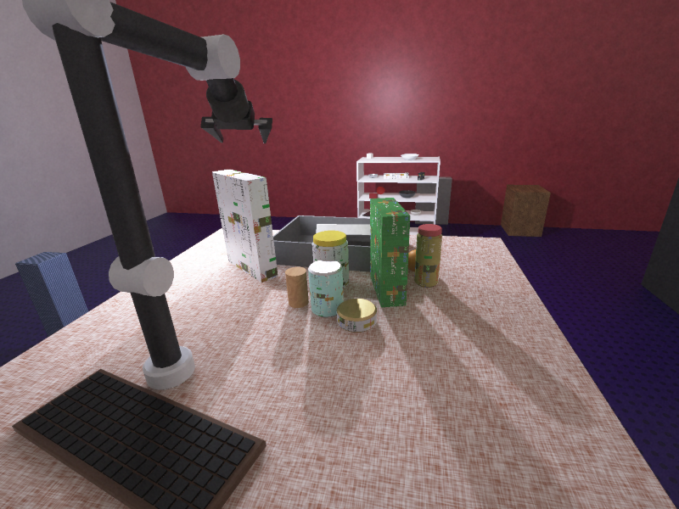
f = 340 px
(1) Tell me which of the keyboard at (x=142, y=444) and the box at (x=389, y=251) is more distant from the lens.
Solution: The box.
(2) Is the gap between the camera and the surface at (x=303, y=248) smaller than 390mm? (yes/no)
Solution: No.
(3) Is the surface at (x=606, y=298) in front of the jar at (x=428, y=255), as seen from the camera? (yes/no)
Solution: No.
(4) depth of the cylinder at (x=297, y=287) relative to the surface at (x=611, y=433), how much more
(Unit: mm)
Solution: About 304mm.
